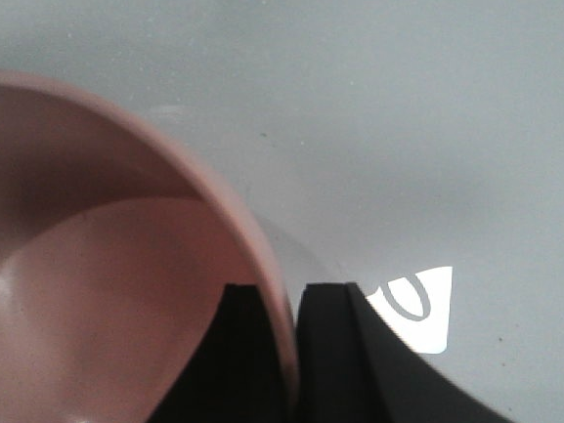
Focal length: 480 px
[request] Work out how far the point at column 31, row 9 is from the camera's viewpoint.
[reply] Looks like 17.0 cm.
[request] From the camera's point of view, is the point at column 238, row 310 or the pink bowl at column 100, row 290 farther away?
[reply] Looks like the pink bowl at column 100, row 290.
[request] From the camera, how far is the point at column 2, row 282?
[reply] About 16.2 cm.
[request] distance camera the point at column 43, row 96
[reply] Approximately 12.8 cm.
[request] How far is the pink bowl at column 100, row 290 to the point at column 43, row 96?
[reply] roughly 6.7 cm
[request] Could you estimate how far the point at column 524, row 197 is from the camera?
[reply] Its depth is about 16.8 cm.
